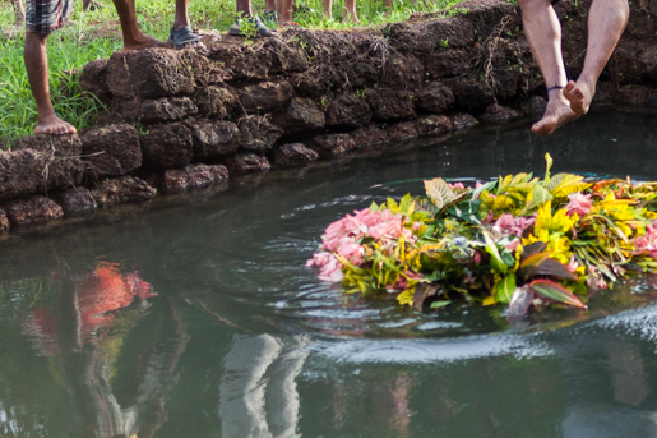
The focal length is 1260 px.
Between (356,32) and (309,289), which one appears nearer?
(309,289)

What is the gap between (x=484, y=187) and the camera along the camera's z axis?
5.64 metres

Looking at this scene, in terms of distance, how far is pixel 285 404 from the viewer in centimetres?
434

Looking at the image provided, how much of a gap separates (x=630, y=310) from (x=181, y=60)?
3444 millimetres

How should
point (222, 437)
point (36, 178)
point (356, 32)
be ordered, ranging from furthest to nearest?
point (356, 32)
point (36, 178)
point (222, 437)

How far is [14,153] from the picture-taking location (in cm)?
674

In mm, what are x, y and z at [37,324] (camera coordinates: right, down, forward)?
(-1181, 427, 5326)

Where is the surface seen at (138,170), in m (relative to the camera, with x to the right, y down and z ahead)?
(-1.08, -0.28, 7.34)

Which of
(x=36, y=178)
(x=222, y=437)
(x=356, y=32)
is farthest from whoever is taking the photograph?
(x=356, y=32)

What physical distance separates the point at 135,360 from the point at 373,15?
15.5 ft

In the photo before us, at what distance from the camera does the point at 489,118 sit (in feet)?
28.1

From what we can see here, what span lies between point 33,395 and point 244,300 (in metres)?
0.98

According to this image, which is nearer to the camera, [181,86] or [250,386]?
[250,386]

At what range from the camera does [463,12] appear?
8.45 meters

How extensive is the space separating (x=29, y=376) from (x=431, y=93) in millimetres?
4154

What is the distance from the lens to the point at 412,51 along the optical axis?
8.18 m

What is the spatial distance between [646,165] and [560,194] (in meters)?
1.81

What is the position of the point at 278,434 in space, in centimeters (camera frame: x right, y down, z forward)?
(-16, 69, 414)

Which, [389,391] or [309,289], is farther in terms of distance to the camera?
[309,289]

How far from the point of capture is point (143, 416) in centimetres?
438

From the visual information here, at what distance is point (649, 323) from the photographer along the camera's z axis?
184 inches

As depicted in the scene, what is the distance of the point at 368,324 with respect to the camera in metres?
4.89

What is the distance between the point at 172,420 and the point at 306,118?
12.2ft
